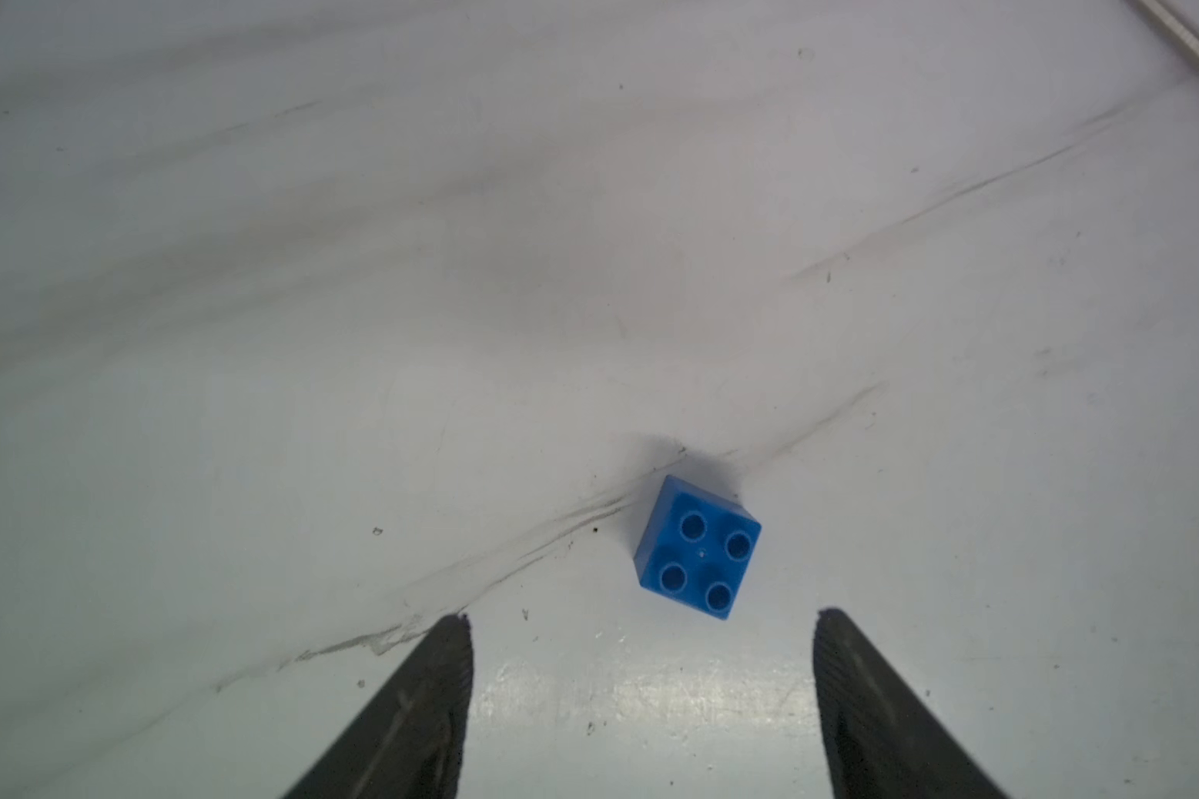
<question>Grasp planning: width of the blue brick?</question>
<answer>I'd estimate 0.034 metres.</answer>
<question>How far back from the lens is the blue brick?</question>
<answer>It's 0.161 metres away.</answer>
